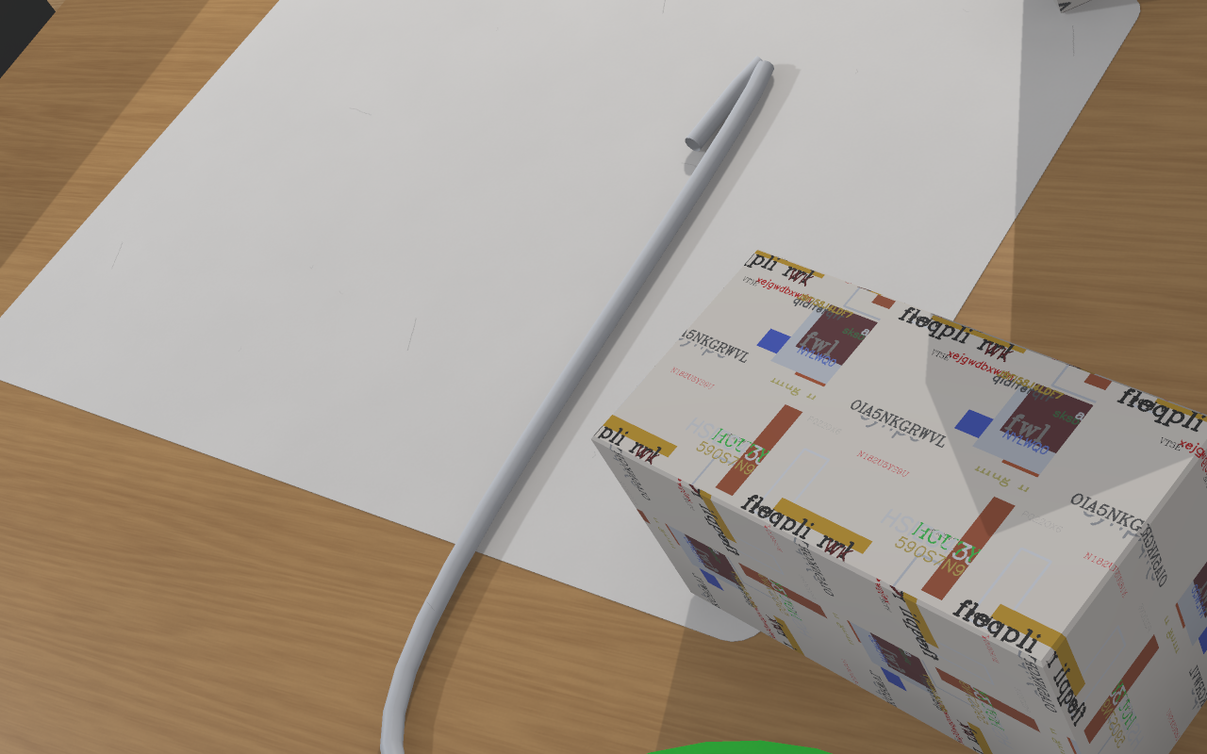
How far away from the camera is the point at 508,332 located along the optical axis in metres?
0.594

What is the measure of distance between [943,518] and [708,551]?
0.079m

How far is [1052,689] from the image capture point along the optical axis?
368 millimetres

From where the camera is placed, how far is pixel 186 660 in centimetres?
55.7

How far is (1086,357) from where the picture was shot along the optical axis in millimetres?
495

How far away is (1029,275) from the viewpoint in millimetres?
522

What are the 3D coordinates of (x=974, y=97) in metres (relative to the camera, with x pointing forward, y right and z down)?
(0.577, 0.114, -0.086)

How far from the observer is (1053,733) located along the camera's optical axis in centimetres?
38.7

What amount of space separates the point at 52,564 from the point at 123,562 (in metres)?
0.030

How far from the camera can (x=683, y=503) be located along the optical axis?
0.440m

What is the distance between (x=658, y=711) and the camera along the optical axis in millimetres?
477

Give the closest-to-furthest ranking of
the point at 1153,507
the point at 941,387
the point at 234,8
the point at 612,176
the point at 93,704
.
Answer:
the point at 1153,507, the point at 941,387, the point at 93,704, the point at 612,176, the point at 234,8

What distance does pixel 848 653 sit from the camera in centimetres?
44.2

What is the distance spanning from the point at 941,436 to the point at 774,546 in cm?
4.4

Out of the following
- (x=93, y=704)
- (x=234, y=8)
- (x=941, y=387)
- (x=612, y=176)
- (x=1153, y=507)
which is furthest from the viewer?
(x=234, y=8)

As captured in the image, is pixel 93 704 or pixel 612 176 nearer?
pixel 93 704

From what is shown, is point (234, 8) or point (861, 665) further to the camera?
point (234, 8)

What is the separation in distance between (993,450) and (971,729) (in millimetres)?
68

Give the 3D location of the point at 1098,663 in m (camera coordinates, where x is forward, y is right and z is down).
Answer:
(0.377, 0.099, 0.057)

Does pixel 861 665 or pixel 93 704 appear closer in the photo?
pixel 861 665

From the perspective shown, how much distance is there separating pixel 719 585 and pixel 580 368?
0.111 metres

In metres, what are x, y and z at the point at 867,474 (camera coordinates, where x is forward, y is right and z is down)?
(0.409, 0.057, 0.021)

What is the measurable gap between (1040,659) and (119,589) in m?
0.327
